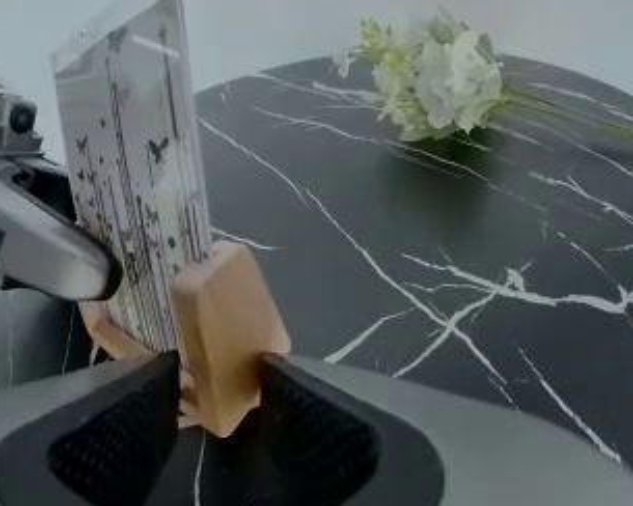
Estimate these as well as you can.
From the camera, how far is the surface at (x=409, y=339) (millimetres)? 143 mm
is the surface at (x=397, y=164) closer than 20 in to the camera yep
